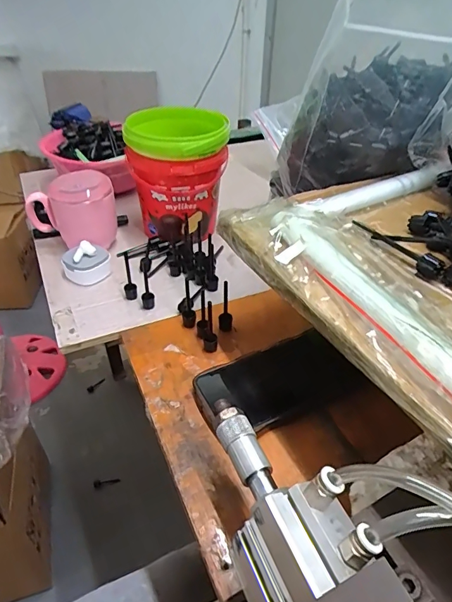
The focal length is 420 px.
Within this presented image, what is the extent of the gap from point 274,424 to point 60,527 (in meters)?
0.89

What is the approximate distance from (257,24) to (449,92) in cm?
136.9

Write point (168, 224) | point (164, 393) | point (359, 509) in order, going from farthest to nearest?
point (168, 224)
point (164, 393)
point (359, 509)

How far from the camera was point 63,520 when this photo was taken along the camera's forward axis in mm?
1012

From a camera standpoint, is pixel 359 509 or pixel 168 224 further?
pixel 168 224

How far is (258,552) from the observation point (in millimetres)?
229

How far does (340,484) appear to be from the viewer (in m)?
0.22

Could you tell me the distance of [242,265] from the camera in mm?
562

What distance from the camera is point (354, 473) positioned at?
0.22 metres

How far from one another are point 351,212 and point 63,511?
101.7cm

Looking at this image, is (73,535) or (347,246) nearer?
(347,246)

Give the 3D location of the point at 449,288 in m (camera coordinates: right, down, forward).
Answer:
(0.161, -0.009, 0.302)

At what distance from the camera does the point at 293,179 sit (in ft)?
1.67

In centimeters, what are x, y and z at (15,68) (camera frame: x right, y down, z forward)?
(-69.8, -77.2, 138.9)

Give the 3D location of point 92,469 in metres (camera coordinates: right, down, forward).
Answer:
(-0.346, 0.438, 1.086)

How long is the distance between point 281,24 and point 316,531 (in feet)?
5.74

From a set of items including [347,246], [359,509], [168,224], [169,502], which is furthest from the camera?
[169,502]

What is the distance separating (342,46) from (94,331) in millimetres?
438

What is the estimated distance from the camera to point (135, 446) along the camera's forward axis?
1089 millimetres

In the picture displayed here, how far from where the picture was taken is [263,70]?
1607 mm

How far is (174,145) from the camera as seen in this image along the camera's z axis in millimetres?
498

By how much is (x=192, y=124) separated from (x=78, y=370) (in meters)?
0.94

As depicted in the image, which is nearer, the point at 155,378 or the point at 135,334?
the point at 155,378
